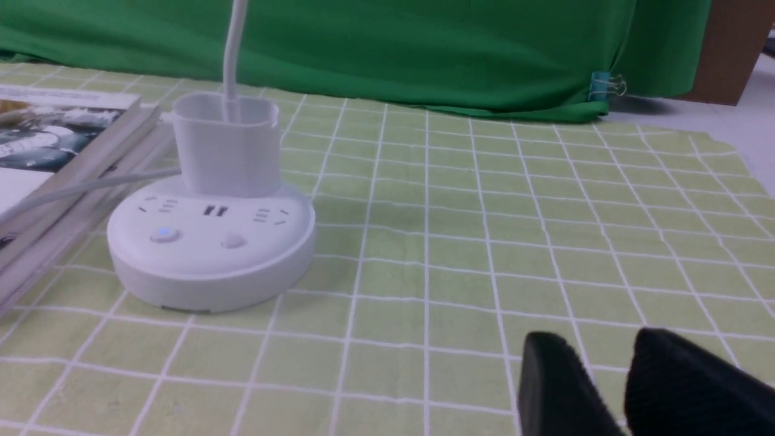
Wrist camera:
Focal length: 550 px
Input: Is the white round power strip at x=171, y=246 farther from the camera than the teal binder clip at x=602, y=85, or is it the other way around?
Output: Farther: the teal binder clip
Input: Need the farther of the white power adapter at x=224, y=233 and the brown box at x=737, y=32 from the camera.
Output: The brown box is further.
